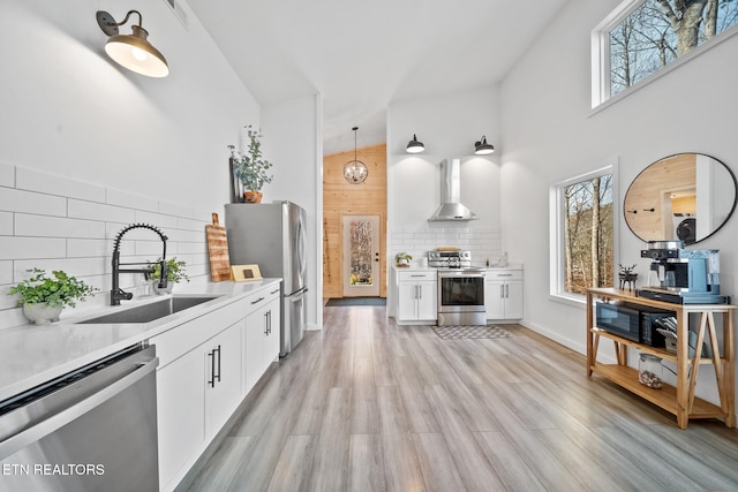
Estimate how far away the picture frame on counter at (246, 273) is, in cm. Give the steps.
Endpoints: (230, 273), (261, 272)
Actual span ≈ 29.1 cm
Span in the image = √((261 − 230)² + (273 − 272)²) = 31 px
Focal length ≈ 320 px
Distance = focal length × actual span ÷ span in the image = 320 × 29.1 ÷ 31 = 300.4 cm
